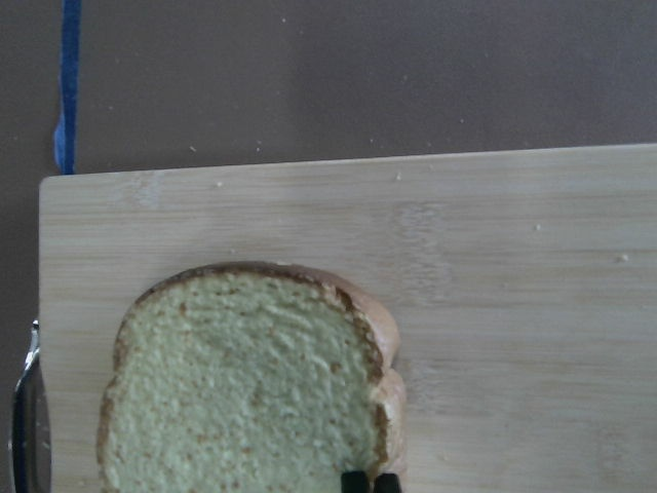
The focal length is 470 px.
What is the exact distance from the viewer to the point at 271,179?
0.188 meters

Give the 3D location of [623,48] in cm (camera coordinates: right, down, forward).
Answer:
(11.1, -7.4, 17.8)

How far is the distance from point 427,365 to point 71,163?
7.26 inches

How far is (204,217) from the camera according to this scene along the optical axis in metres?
0.193

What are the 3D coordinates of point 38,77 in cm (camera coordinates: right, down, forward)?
(-14.0, -8.1, 22.8)

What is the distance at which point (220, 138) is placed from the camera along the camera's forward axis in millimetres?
209

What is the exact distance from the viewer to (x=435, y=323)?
0.575 feet

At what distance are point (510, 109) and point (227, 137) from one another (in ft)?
0.387

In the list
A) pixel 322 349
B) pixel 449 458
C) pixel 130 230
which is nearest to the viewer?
pixel 322 349

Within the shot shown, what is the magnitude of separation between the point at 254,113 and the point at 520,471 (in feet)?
0.575

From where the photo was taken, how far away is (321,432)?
15.1cm

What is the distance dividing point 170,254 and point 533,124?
0.153 metres

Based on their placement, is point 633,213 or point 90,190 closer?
point 633,213

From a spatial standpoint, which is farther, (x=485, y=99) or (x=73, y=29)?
(x=73, y=29)

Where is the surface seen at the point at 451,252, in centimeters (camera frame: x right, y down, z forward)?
(4.5, 0.3, 17.5)

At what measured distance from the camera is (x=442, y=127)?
0.190m

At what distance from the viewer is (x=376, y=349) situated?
15.0 centimetres

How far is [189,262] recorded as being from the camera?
0.194m

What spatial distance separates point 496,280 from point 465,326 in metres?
0.020

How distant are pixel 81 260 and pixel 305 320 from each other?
0.364 feet

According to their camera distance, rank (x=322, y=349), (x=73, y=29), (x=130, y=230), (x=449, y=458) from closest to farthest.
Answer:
(x=322, y=349), (x=449, y=458), (x=130, y=230), (x=73, y=29)

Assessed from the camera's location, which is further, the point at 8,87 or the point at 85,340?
the point at 8,87

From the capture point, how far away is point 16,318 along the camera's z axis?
0.744 feet
